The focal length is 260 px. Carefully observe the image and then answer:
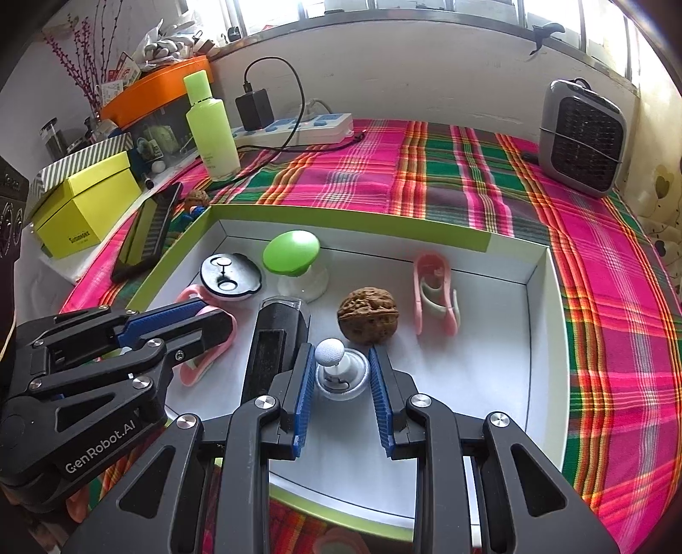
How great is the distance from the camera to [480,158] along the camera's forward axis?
258mm

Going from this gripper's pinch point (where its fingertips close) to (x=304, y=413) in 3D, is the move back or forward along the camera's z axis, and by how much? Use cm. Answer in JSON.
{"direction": "back", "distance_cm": 4.7}

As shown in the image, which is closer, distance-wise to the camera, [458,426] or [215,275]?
[458,426]

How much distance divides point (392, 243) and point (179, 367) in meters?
0.154

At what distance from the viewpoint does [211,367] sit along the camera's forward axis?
137 mm

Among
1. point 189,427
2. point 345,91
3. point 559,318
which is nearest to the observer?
point 189,427

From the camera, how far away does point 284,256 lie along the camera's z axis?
140 millimetres

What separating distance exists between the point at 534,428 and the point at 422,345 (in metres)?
0.075

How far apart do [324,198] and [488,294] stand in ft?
0.518

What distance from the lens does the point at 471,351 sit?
0.122 m

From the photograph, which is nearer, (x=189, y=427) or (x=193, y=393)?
(x=189, y=427)

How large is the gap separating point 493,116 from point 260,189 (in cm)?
44.1

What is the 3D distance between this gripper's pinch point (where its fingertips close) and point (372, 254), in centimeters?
7.3

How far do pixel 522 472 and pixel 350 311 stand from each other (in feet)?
0.325

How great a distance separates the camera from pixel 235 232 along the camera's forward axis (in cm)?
20.3

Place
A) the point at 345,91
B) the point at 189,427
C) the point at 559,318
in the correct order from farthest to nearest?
the point at 345,91 > the point at 559,318 > the point at 189,427

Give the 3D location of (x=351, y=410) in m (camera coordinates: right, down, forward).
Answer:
(0.006, 0.059, 0.114)

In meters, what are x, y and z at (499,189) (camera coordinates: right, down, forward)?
(0.157, -0.094, 0.209)

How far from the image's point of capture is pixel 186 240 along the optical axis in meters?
0.171

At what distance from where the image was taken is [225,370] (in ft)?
0.443

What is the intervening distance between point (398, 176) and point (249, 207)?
0.146 metres

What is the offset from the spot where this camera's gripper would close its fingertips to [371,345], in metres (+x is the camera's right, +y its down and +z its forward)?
(0.016, -0.006, 0.002)

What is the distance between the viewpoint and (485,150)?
0.273 m

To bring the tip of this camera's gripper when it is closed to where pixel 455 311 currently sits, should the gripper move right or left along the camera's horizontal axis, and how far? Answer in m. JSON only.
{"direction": "right", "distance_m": 0.057}

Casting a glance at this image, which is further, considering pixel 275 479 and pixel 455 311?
pixel 455 311

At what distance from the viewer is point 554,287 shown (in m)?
0.099

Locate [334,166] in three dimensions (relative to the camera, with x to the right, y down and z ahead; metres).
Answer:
(-0.004, -0.133, 0.270)
